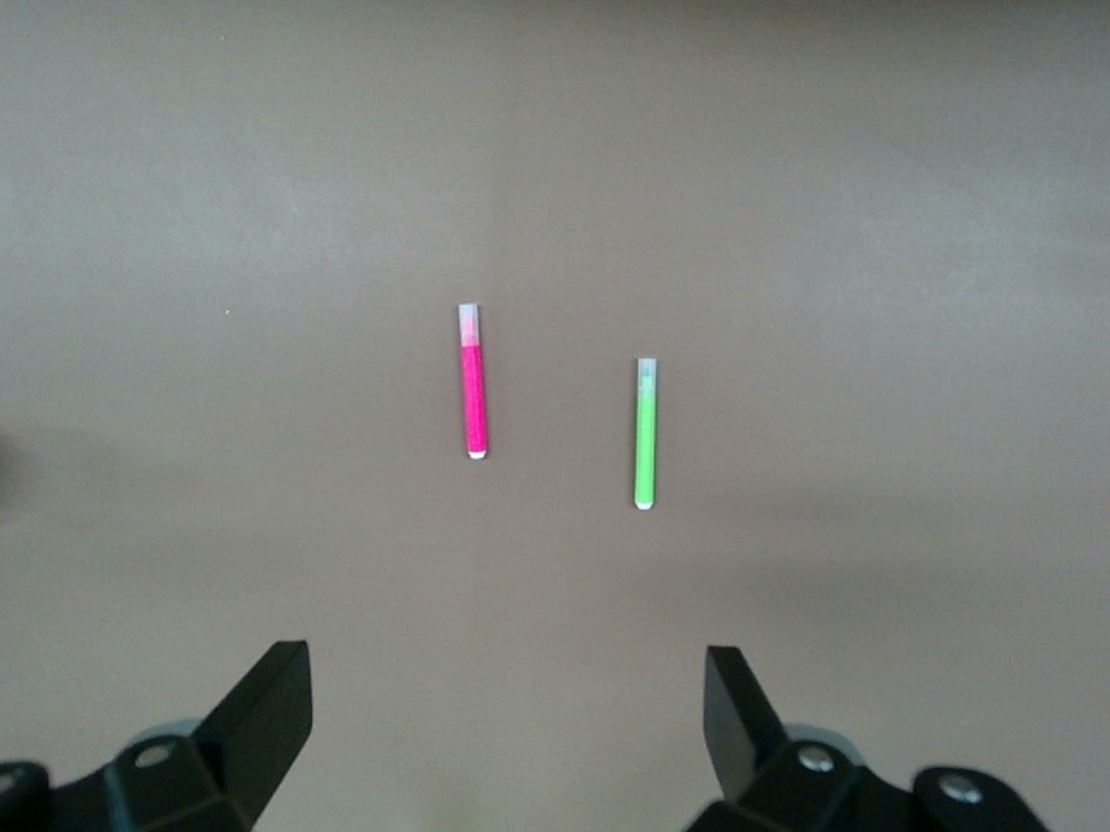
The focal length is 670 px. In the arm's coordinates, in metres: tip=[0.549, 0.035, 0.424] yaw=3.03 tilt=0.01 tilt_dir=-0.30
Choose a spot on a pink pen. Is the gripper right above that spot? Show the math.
Pink pen: at (469, 312)
Spot straight below the gripper: (548, 431)
Offset right in the picture: about -0.067 m
Offset up in the picture: about 0.103 m
Picture right, in the arm's axes = (cos(yaw), sin(yaw)) = (cos(3.03), sin(3.03)) = (-0.994, 0.111)
Picture up, in the arm's axes = (-sin(yaw), cos(yaw)) = (-0.111, -0.994)
Move = offset right * picture right + offset up * picture up = -0.067 * (-0.994, 0.111) + 0.103 * (-0.111, -0.994) = (0.055, -0.110) m
New position = tip + move = (0.549, 0.035) + (0.055, -0.110) = (0.604, -0.075) m
Distance to move = sqrt(0.055^2 + (-0.110)^2) = 0.123 m
Lined up (within 0.02 m)? 0.123 >= 0.02, so no
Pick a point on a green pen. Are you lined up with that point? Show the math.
Green pen: at (646, 368)
Spot straight below the gripper: (548, 431)
Offset right in the picture: about 0.084 m
Offset up in the picture: about 0.055 m
Picture right, in the arm's axes = (cos(yaw), sin(yaw)) = (cos(3.03), sin(3.03)) = (-0.994, 0.111)
Picture up, in the arm's axes = (-sin(yaw), cos(yaw)) = (-0.111, -0.994)
Move = offset right * picture right + offset up * picture up = 0.084 * (-0.994, 0.111) + 0.055 * (-0.111, -0.994) = (-0.090, -0.045) m
New position = tip + move = (0.549, 0.035) + (-0.090, -0.045) = (0.459, -0.010) m
Distance to move = sqrt((-0.090)^2 + (-0.045)^2) = 0.101 m
Lined up (within 0.02 m)? 0.101 >= 0.02, so no
